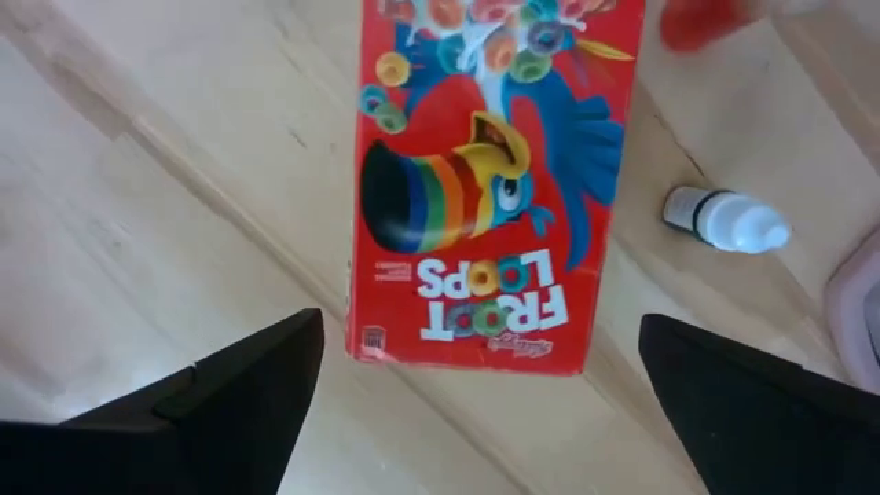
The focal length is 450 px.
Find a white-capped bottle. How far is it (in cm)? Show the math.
Pixel: (726, 219)
Edge pixels: (721, 249), (732, 191)
Size in pixels = √((732 − 721)² + (249 − 191)²) = 59 px
Real size ≈ 1.8 cm
Distance = focal length × real size ÷ size in pixels = 450 × 1.8 ÷ 59 = 13.7 cm
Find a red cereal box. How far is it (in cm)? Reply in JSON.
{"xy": [490, 179], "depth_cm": 12.3}
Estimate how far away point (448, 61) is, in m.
0.12
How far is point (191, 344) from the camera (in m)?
0.18
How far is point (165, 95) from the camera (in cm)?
15.7
